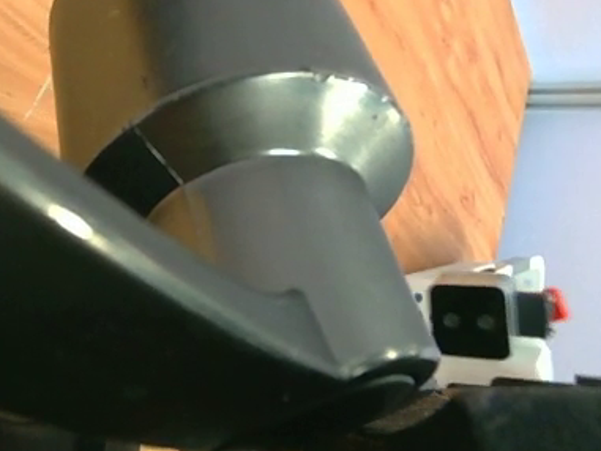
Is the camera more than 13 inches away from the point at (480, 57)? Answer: yes
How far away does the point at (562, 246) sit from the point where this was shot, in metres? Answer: 0.964 metres
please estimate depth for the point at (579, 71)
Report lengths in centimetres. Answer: 98.9 centimetres
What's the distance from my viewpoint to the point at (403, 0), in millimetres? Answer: 572 millimetres
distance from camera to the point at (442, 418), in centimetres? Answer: 4.2 centimetres
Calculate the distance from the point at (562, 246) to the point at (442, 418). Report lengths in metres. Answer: 0.981 metres
